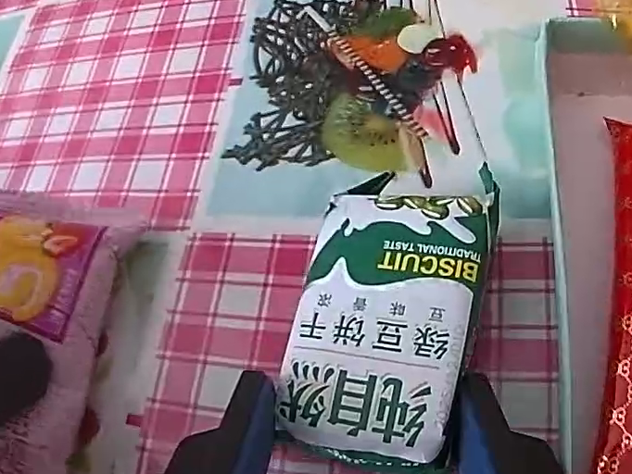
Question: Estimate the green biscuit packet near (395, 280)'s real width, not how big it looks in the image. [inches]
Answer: 1.6 inches

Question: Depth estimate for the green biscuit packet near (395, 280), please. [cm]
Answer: 12.6 centimeters

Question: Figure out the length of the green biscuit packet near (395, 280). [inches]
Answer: 2.5 inches

